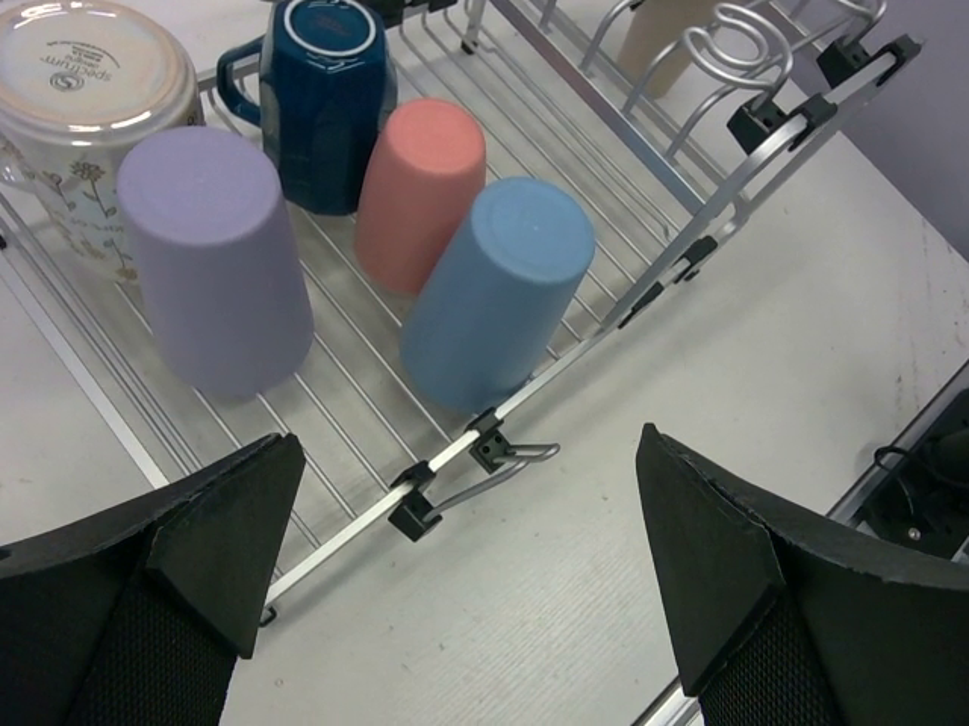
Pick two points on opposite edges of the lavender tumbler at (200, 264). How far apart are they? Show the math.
True size ≈ 6.5 cm
Edges: (141, 280), (294, 241)
Size in pixels = sqrt((294 - 141)^2 + (280 - 241)^2) = 158 px
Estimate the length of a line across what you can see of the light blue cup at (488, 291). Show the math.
True size ≈ 6.5 cm
Edges: (438, 265), (555, 326)
Size in pixels = sqrt((555 - 438)^2 + (326 - 265)^2) = 132 px
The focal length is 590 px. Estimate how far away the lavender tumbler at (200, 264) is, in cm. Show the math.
Distance from the camera = focal length * true size / size in pixels = 590 * 6.5 / 158 = 24.3 cm
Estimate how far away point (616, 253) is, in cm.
49.6
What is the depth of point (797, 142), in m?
0.239
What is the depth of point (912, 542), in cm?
44.7
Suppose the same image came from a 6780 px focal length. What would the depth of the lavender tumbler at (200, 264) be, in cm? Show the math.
Distance from the camera = focal length * true size / size in pixels = 6780 * 6.5 / 158 = 278.9 cm
